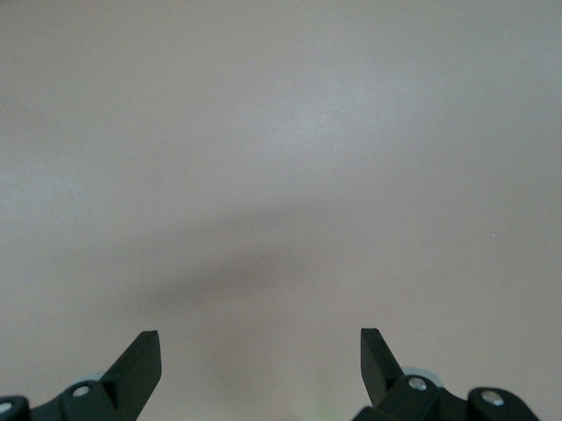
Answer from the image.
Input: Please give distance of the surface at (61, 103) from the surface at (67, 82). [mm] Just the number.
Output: 40
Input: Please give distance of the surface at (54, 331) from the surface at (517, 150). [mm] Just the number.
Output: 924
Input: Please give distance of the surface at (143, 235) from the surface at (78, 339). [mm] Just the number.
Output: 249
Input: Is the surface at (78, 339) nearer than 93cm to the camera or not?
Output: yes
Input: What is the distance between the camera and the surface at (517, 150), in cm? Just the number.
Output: 59.7
